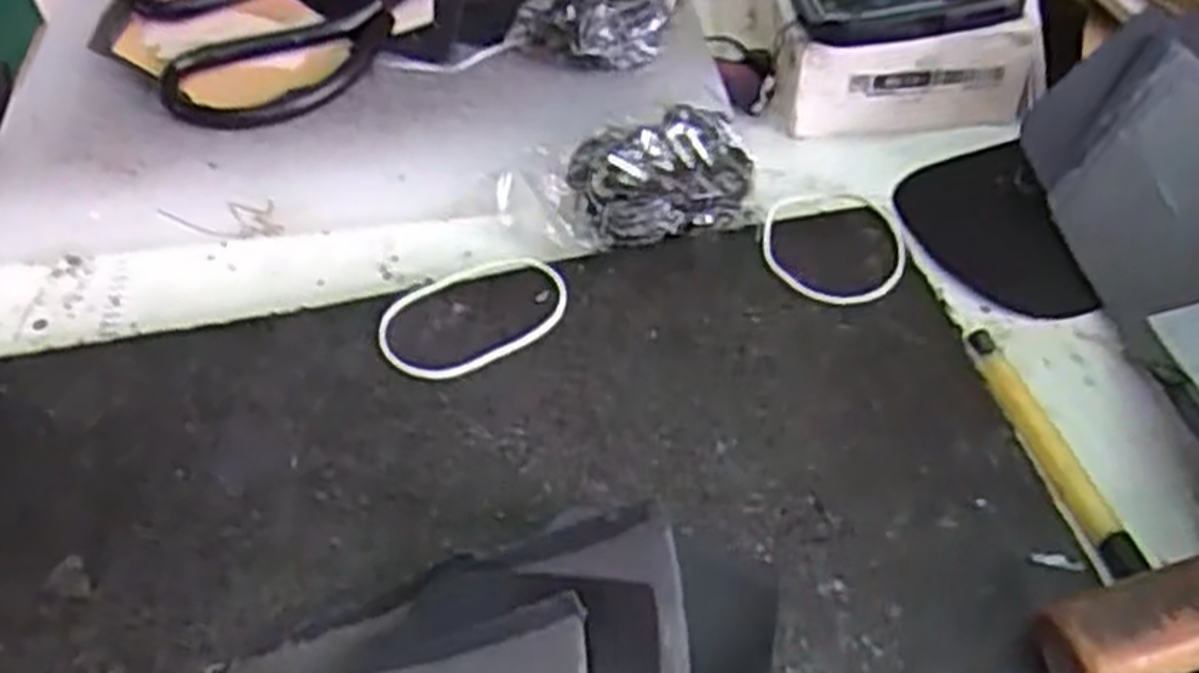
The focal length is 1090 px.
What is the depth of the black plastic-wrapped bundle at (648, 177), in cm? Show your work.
Opposite edges: (569, 192), (751, 157)
Actual span ≈ 6.8 cm
Apparent span = √((751 − 569)² + (192 − 157)²) = 185 px
Distance = focal length × actual span / apparent span = 1090 × 6.8 / 185 = 40.1 cm
